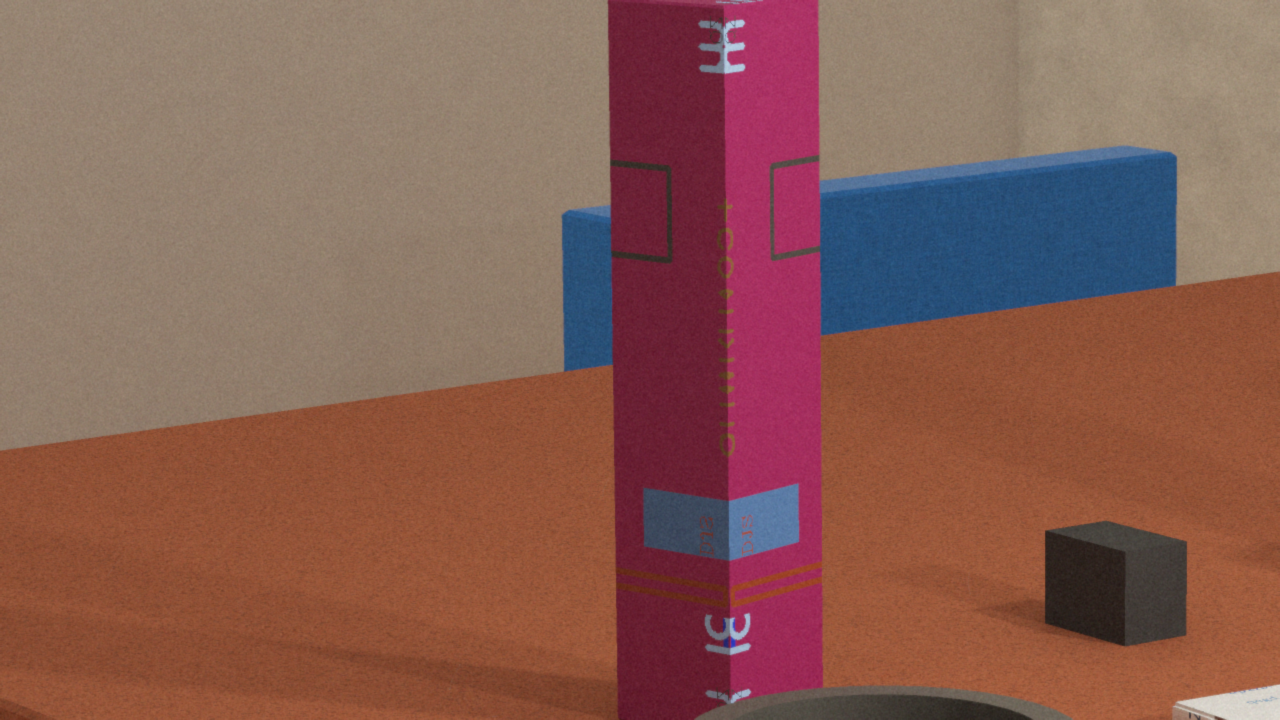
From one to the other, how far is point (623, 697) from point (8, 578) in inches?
10.88

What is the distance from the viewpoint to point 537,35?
16.407ft

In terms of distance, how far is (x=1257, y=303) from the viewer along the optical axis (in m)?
2.009

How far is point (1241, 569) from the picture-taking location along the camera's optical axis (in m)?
1.502

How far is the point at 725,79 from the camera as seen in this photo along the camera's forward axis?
1.264 m

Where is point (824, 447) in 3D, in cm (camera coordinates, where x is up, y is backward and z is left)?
(-3.1, -170.8, -6.6)

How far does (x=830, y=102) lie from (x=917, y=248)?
4.688ft

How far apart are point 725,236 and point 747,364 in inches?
1.46

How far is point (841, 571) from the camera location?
1.506 metres

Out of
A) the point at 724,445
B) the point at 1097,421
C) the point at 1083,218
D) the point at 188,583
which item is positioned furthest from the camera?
the point at 1083,218

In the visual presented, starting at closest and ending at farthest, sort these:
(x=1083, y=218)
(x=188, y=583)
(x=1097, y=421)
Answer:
1. (x=188, y=583)
2. (x=1097, y=421)
3. (x=1083, y=218)

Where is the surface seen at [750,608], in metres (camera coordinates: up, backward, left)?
(-0.068, -1.296, -0.030)

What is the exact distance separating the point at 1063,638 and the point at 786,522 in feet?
0.470

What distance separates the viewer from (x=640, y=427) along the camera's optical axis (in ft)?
4.268

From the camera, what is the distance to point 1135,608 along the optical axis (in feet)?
4.597

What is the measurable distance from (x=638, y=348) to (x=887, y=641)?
161 mm

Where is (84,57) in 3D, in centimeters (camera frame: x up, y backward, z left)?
(29.7, -465.6, 54.5)

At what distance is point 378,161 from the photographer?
4893 millimetres

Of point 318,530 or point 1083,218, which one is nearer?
point 318,530

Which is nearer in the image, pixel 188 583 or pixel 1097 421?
pixel 188 583

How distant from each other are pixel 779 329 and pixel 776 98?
0.063m

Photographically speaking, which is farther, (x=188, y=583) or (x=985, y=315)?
(x=985, y=315)

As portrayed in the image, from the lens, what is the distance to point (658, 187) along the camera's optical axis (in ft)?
4.214
